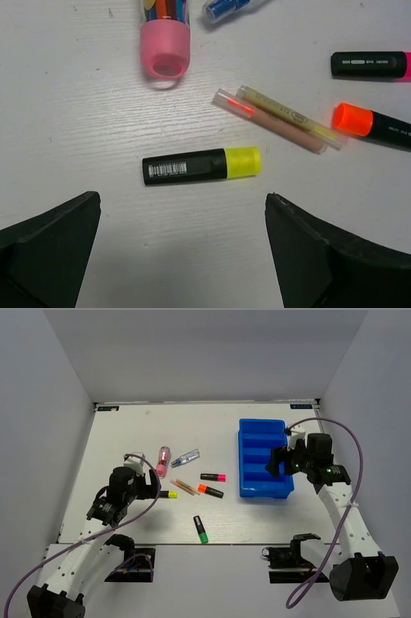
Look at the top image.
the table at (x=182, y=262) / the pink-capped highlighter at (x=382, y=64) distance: 27.4 cm
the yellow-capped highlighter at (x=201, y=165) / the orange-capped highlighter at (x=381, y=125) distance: 18.2 cm
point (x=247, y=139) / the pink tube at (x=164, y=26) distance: 12.3 cm
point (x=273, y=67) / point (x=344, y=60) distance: 7.0 cm
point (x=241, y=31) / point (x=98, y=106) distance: 15.4 cm
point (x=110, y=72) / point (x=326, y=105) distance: 21.1 cm
